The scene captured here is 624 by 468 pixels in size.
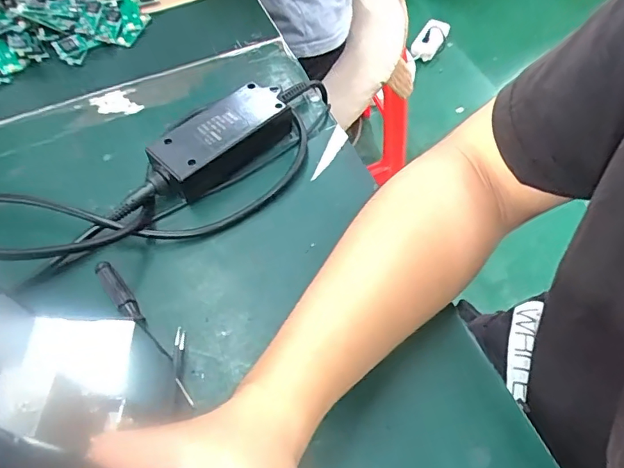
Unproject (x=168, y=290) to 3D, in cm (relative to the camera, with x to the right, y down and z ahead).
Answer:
(-10.7, 4.3, 37.0)

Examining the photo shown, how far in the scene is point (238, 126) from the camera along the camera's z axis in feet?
1.33

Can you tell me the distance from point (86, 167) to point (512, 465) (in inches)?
16.03

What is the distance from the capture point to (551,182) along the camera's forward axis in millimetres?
299

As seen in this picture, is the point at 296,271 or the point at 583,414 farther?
the point at 296,271

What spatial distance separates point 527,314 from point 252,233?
29.2 cm

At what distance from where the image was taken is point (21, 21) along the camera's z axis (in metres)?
0.50

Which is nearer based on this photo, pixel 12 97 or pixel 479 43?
pixel 12 97

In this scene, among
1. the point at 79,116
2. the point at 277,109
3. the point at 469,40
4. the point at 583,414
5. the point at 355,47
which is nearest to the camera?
the point at 583,414

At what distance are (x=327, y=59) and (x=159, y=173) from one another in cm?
51.9

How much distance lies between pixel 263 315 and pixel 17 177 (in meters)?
0.26

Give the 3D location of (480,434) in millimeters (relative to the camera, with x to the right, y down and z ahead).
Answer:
(106, 126, 307)

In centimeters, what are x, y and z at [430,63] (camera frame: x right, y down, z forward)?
(37.7, -54.4, 158.9)

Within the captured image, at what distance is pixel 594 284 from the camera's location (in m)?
0.28

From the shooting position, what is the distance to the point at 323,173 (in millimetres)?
421

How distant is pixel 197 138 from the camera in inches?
15.73

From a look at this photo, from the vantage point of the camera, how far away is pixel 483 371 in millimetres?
331

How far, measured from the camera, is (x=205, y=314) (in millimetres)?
356

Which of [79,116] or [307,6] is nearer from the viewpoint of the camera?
[79,116]

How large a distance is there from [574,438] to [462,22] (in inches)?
64.06

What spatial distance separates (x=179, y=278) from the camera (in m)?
0.37

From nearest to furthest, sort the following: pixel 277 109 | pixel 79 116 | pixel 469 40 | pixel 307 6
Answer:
pixel 277 109, pixel 79 116, pixel 307 6, pixel 469 40

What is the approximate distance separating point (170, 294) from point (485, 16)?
5.601ft
